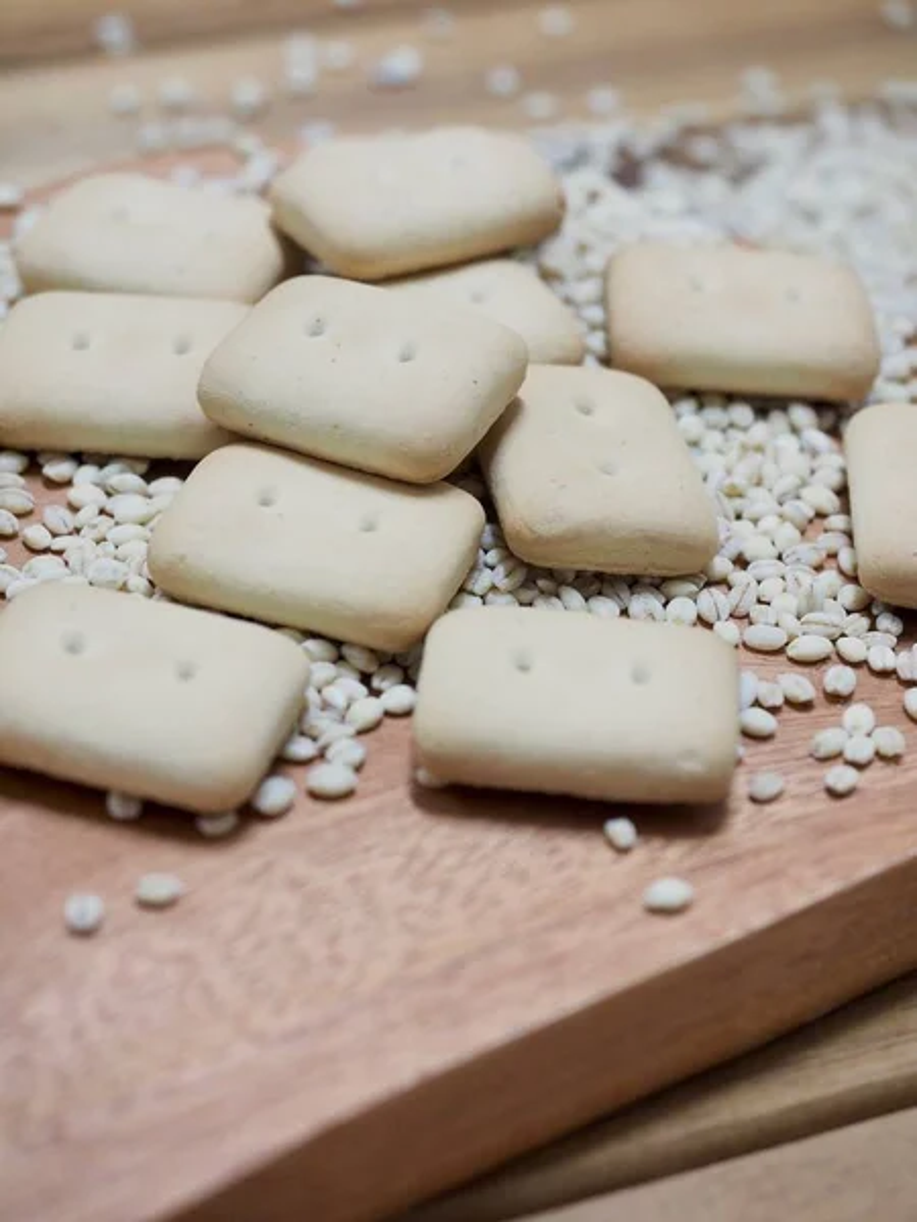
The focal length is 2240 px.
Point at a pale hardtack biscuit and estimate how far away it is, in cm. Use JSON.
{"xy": [316, 544], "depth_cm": 26.9}
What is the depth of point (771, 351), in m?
0.308
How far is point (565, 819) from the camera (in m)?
0.258
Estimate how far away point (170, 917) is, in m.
0.248
